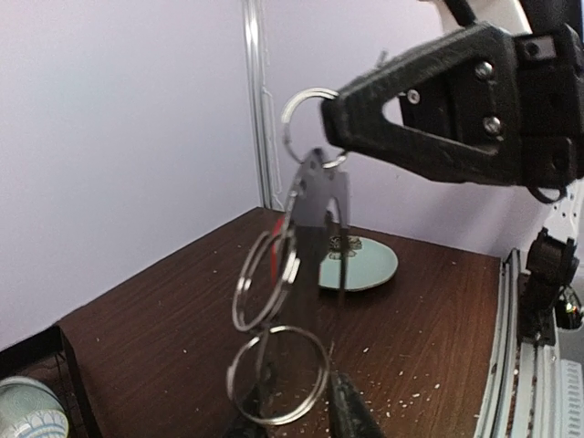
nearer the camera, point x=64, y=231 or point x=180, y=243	Point x=64, y=231
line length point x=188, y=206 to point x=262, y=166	28.7cm
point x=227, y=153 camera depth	81.5cm
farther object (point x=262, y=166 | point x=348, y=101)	Point x=262, y=166
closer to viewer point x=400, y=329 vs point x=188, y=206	Point x=400, y=329
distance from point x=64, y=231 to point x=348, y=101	62.2cm
